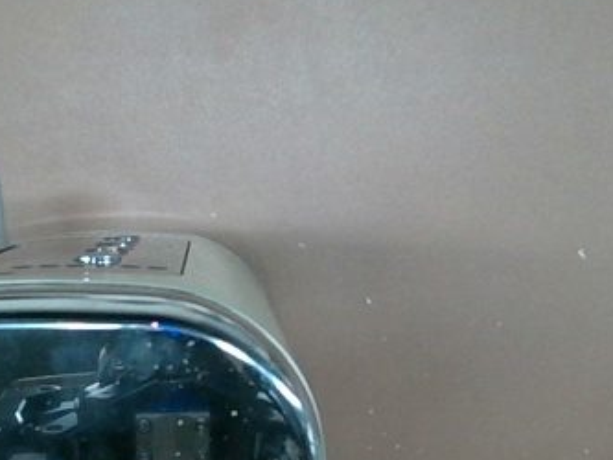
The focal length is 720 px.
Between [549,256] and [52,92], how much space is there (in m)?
0.247

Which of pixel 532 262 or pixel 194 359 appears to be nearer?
pixel 194 359

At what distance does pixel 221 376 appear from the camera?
156 millimetres

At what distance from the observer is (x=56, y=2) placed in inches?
12.50

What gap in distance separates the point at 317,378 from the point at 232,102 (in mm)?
138

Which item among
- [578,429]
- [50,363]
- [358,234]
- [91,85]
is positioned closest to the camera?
[50,363]

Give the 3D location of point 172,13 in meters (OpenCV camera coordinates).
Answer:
(-0.061, -0.096, 0.326)

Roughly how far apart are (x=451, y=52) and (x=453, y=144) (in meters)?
0.041

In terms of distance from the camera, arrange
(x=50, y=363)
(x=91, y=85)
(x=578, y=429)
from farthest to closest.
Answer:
(x=578, y=429)
(x=91, y=85)
(x=50, y=363)

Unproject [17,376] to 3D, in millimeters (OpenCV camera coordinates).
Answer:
(-63, 32, 148)

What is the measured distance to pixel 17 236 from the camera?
0.322 metres

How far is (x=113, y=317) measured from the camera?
6.03 inches

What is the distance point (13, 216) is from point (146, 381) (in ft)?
0.659

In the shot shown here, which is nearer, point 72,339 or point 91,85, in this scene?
point 72,339

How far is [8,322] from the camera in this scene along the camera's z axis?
149 millimetres

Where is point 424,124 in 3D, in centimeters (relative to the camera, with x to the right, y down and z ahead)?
(5.3, -4.8, 34.7)

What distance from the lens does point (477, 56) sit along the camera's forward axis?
0.348 meters

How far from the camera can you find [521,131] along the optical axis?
13.92 inches

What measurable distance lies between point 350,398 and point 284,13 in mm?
184

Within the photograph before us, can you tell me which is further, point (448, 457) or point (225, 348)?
point (448, 457)

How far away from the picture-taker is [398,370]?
35.4 centimetres

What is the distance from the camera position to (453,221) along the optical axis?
35.2 centimetres

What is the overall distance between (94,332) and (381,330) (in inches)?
8.58
